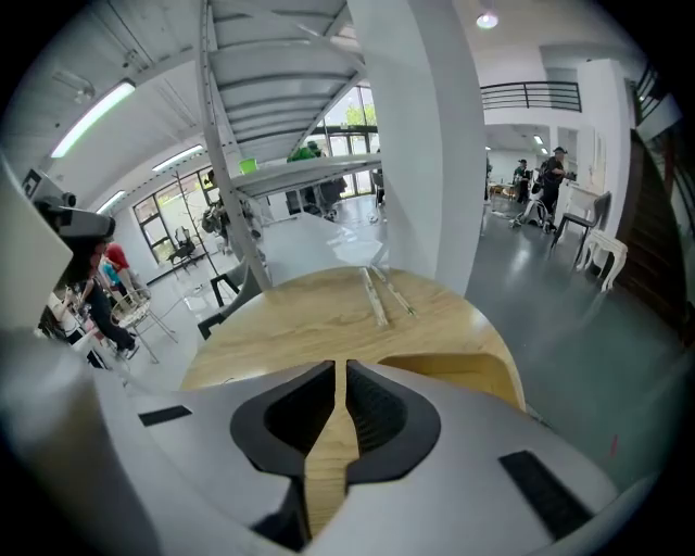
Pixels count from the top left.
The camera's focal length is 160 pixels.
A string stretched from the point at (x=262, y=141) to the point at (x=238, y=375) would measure 61.2 inches.
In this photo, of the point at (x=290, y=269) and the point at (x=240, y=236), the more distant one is the point at (x=290, y=269).
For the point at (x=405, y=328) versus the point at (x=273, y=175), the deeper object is the point at (x=273, y=175).
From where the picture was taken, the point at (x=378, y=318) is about 12.3 inches away.
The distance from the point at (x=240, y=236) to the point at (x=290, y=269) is 14.8 inches.
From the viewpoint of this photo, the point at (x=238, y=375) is 9.7 inches away.
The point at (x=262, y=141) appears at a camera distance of 39.1 inches.
